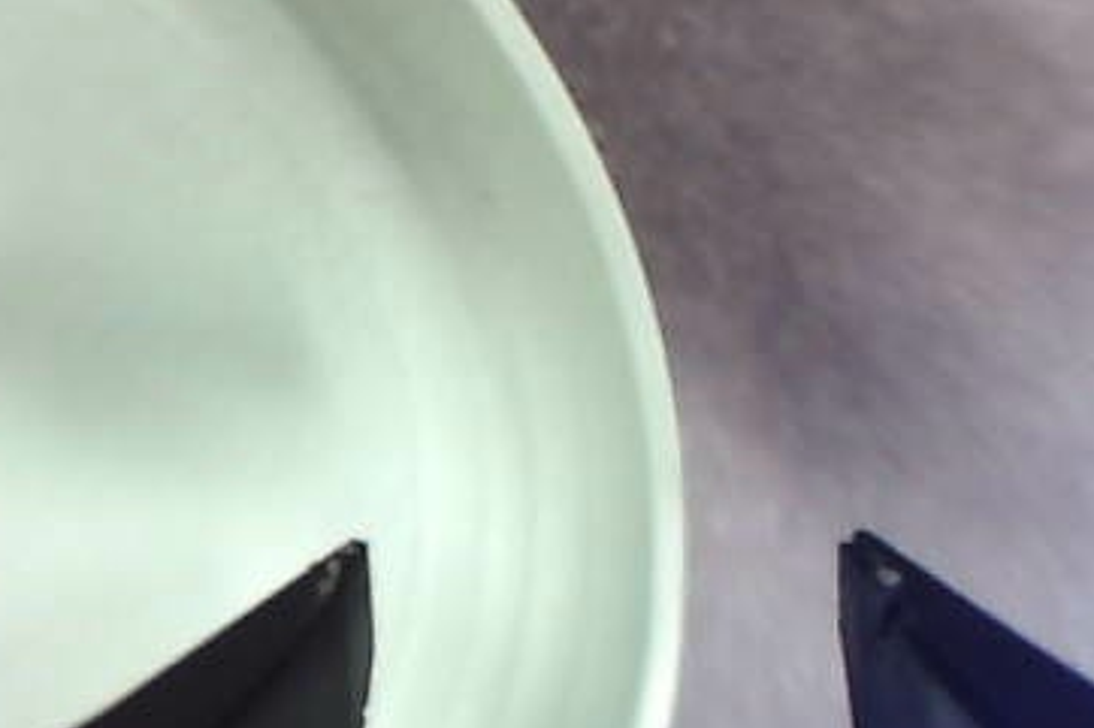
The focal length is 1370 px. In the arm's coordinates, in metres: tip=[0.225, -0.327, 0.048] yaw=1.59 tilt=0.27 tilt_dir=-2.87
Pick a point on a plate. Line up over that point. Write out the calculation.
Plate: pixel (125, 231)
Where the gripper would land: (635, 561)
Error right in the picture ≈ -0.059 m
Error up in the picture ≈ 0.035 m
Picture right, in the arm's axes = (cos(yaw), sin(yaw)) = (cos(1.59), sin(1.59)) = (-0.019, 1.000)
Picture up, in the arm's axes = (-sin(yaw), cos(yaw)) = (-1.000, -0.019)
Move = error right · picture right + error up · picture up = -0.059 · (-0.019, 1.000) + 0.035 · (-1.000, -0.019) = (-0.034, -0.060) m
Goal = tip + move = (0.225, -0.327) + (-0.034, -0.060) = (0.191, -0.387) m
Distance to move = √((-0.034)² + (-0.060)²) = 0.069 m
Lined up already (within 0.02 m)? 0.069 ≥ 0.02, so no
